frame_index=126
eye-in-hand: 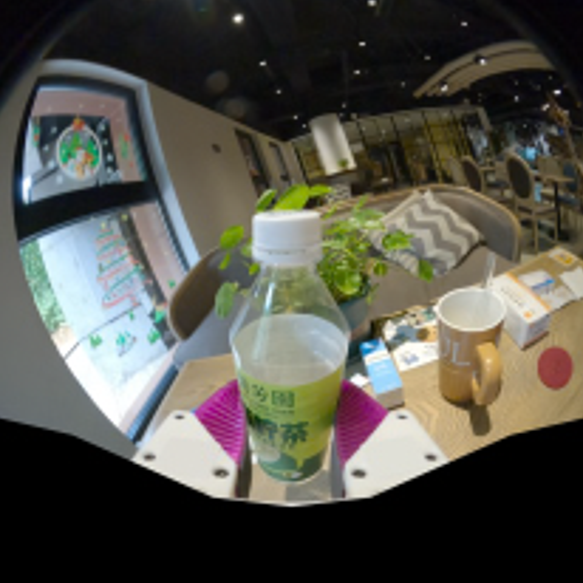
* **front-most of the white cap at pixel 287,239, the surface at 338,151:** the white cap at pixel 287,239
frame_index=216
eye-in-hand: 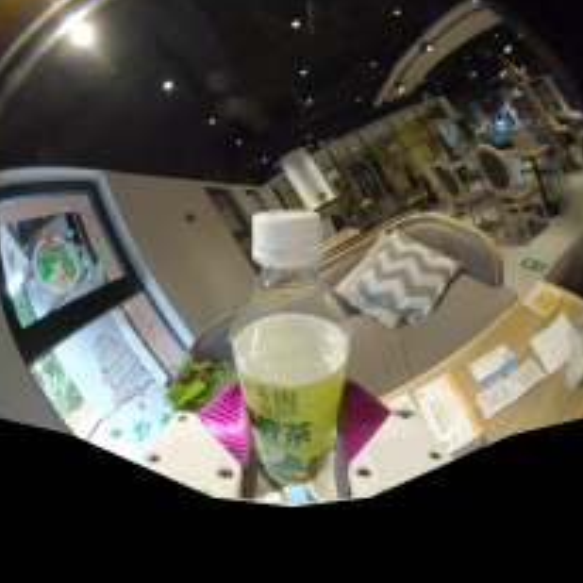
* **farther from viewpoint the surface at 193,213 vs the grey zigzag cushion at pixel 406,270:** the surface at 193,213
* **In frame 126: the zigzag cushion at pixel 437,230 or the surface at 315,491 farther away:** the zigzag cushion at pixel 437,230
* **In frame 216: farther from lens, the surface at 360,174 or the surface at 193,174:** the surface at 360,174
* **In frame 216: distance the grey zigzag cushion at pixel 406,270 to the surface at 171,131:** 119.2 inches
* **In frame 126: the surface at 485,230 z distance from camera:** 37.6 inches
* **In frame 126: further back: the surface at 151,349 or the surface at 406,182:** the surface at 406,182
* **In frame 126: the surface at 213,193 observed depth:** 81.7 inches
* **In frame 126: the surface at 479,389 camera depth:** 7.2 inches
